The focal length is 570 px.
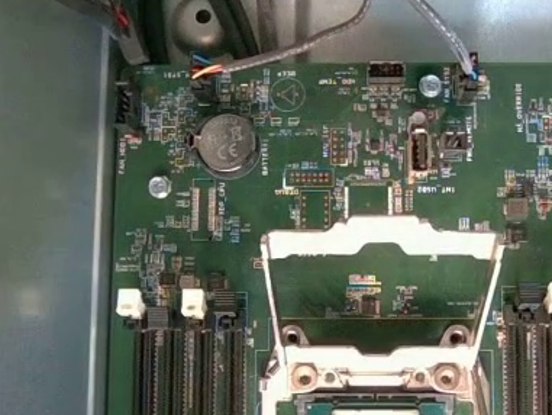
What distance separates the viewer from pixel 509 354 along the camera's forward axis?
17.9 centimetres

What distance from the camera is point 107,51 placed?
21.1cm

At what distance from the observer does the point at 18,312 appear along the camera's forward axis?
0.156 metres

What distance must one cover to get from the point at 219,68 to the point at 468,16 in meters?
0.099

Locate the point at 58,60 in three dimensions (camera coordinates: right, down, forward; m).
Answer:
(-0.063, -0.043, 0.181)

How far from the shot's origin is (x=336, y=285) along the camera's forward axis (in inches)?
7.62

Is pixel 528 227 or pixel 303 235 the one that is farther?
pixel 528 227

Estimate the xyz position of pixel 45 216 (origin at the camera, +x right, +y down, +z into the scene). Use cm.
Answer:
(-6.4, 0.3, 17.0)

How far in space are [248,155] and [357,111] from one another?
0.135ft

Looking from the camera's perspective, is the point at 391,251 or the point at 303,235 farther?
the point at 391,251

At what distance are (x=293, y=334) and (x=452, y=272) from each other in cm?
5.8

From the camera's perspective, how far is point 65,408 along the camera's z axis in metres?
0.177

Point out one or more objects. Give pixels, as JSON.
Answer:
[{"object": "cpu cover", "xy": [378, 241]}]

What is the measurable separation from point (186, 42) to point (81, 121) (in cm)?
5.9

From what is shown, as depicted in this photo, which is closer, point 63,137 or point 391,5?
point 63,137

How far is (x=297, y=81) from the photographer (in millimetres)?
207

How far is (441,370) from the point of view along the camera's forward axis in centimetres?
17.7

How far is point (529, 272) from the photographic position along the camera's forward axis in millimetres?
185
